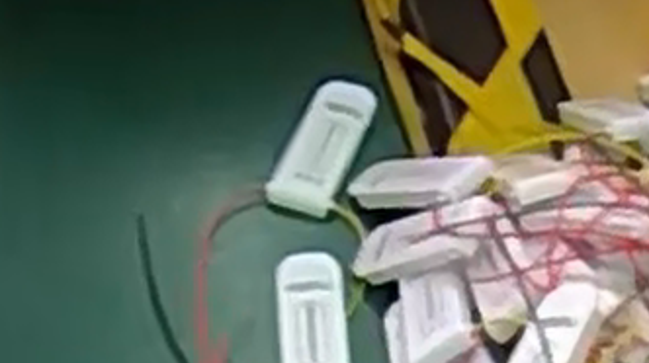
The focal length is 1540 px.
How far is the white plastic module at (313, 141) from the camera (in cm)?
52.5
